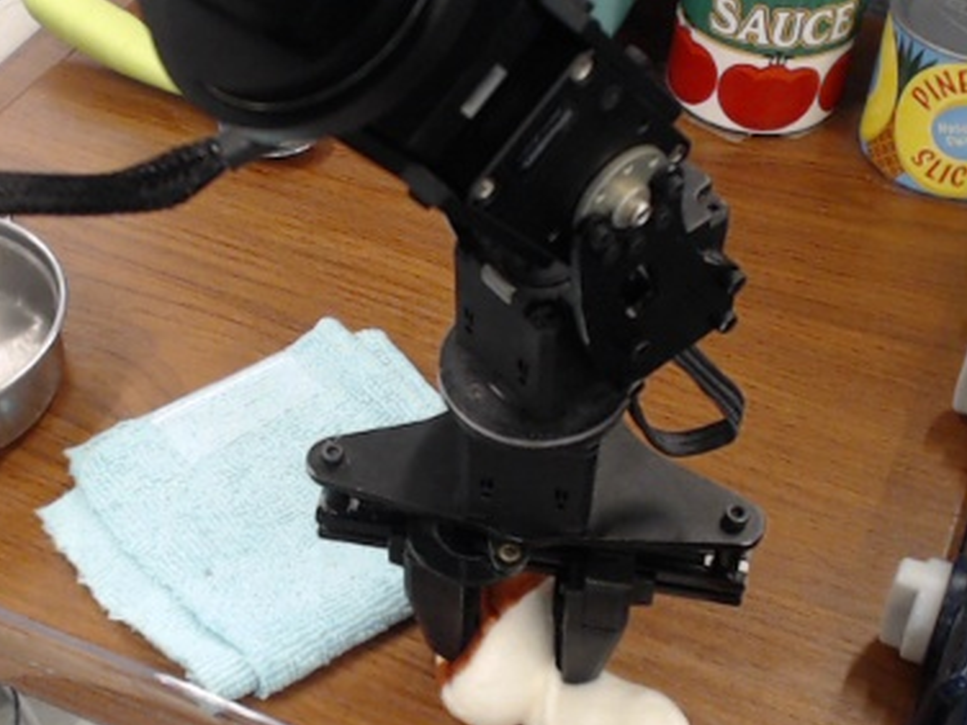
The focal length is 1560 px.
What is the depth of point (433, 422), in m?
0.360
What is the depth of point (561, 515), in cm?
33.4
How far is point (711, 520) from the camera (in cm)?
34.1
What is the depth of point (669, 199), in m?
0.255
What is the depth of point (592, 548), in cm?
35.9
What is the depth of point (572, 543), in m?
0.342
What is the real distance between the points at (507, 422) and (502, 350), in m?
0.016
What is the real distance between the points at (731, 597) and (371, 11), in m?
0.217
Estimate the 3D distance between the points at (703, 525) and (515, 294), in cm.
8.9
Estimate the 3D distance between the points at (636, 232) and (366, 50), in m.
0.084
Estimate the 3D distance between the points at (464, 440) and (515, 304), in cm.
4.8
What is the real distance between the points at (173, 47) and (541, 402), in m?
0.126
